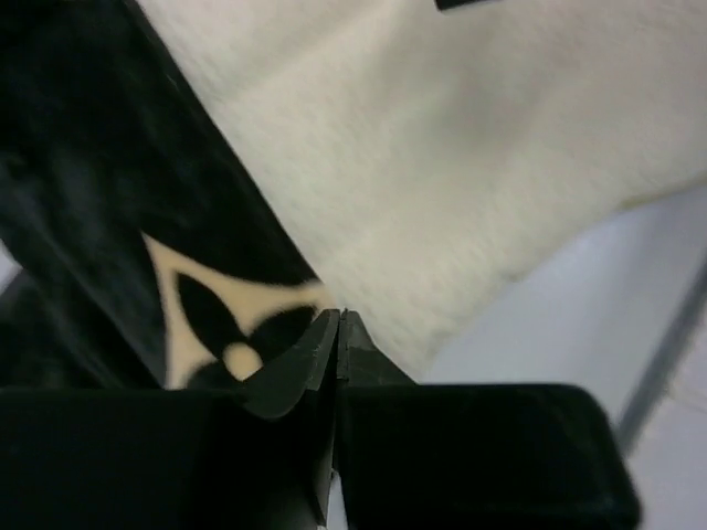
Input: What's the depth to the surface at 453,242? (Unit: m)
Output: I'd estimate 0.308 m.
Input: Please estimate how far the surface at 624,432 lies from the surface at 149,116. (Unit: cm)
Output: 43.9 cm or so.
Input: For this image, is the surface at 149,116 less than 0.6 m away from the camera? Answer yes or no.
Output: yes
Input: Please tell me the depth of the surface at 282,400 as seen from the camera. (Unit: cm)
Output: I'd estimate 7.3 cm.
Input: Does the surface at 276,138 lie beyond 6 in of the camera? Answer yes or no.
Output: yes
